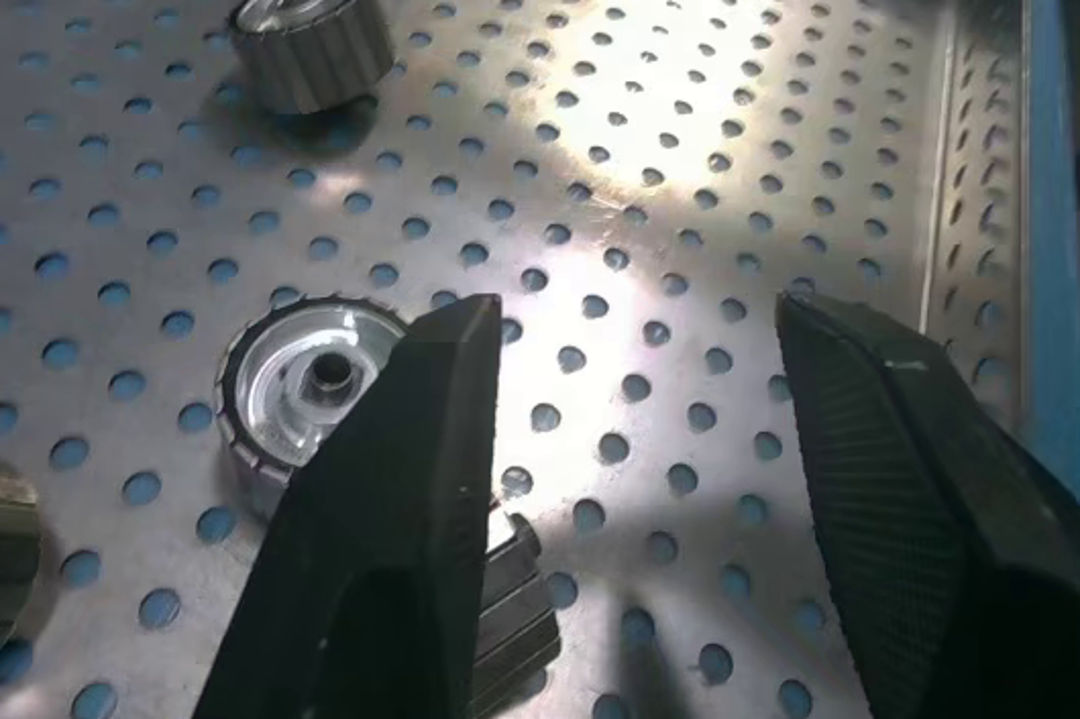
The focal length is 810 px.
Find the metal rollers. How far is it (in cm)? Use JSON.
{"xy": [312, 39], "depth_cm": 16.8}
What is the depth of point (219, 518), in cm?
13.4
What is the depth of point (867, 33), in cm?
24.9
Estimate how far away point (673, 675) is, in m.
0.130
